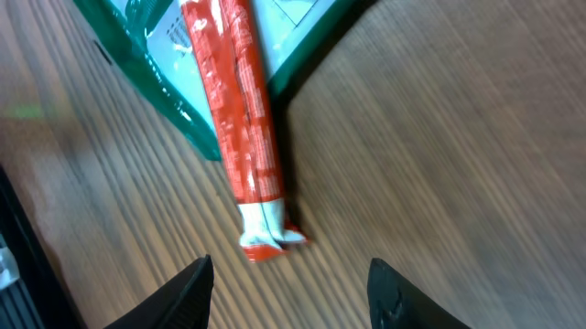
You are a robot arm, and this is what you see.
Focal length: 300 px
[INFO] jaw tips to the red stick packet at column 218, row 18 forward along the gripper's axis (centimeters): 5.8
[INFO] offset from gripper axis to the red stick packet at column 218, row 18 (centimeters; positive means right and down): -2.9, -7.5
